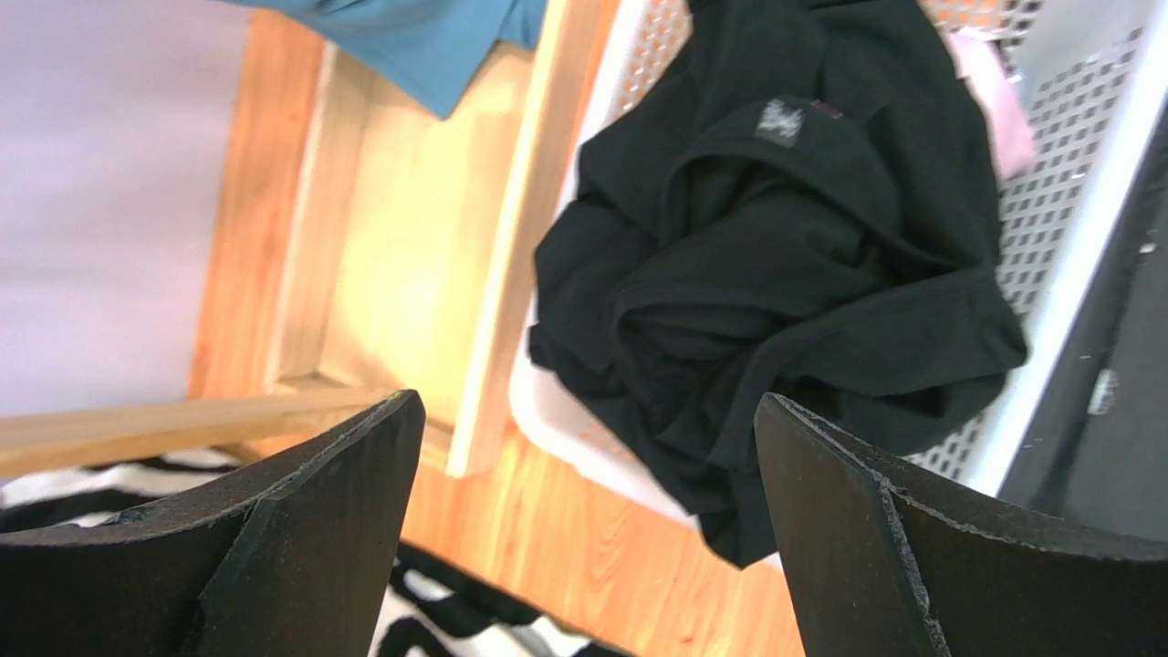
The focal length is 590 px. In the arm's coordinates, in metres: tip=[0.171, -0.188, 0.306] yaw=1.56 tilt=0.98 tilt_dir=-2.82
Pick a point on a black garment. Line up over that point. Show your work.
Black garment: pixel (782, 260)
Where the gripper would land: (731, 381)
Offset right in the picture: about 0.029 m
Offset up in the picture: about 0.053 m
Picture right, in the arm's axes = (cos(yaw), sin(yaw)) = (cos(1.56), sin(1.56)) = (0.011, 1.000)
Picture up, in the arm's axes = (-sin(yaw), cos(yaw)) = (-1.000, 0.011)
Move = offset right * picture right + offset up * picture up = 0.029 * (0.011, 1.000) + 0.053 * (-1.000, 0.011) = (-0.053, 0.030) m
Goal = tip + move = (0.171, -0.188) + (-0.053, 0.030) = (0.118, -0.158) m
Length of the move = sqrt((-0.053)^2 + 0.030^2) = 0.061 m
Already lined up (within 0.02 m)? 0.061 >= 0.02, so no
